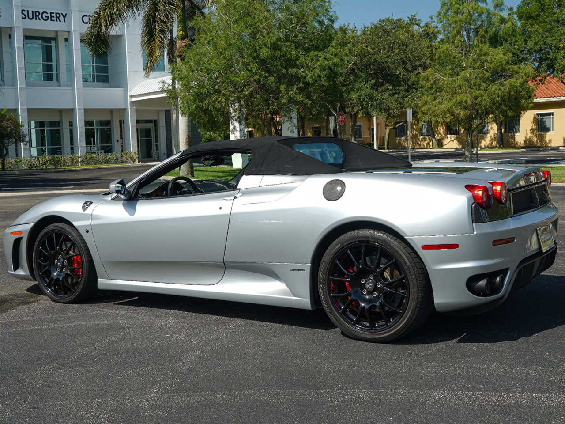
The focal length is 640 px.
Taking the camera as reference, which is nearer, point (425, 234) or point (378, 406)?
point (378, 406)

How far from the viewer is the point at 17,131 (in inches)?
1416

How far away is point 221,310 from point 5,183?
24.5 metres

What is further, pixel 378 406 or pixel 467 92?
pixel 467 92

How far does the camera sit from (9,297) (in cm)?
607

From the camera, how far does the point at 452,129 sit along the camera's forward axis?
183 feet

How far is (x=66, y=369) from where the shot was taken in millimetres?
4066

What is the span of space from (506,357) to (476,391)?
0.62 metres

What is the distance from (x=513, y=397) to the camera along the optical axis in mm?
3375

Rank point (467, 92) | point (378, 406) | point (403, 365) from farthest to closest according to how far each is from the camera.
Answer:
point (467, 92) → point (403, 365) → point (378, 406)

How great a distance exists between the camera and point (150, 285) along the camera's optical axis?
5.30m

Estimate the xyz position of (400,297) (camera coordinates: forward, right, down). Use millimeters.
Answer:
(4289, 783, 565)

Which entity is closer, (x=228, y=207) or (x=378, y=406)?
(x=378, y=406)

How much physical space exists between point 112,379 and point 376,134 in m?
54.4

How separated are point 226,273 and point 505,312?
218cm

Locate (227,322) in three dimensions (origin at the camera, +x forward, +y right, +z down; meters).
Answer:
(5.05, -0.43, 0.87)

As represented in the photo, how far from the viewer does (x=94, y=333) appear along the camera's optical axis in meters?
4.83

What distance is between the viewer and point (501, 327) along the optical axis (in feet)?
15.2

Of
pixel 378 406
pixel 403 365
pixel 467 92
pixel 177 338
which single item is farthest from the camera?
pixel 467 92

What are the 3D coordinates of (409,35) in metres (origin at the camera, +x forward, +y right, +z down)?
(50.19, 9.88, -13.70)

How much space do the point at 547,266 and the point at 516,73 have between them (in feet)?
71.7

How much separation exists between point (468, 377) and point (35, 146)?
4362 centimetres

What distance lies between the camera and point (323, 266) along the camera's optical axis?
4.43 metres
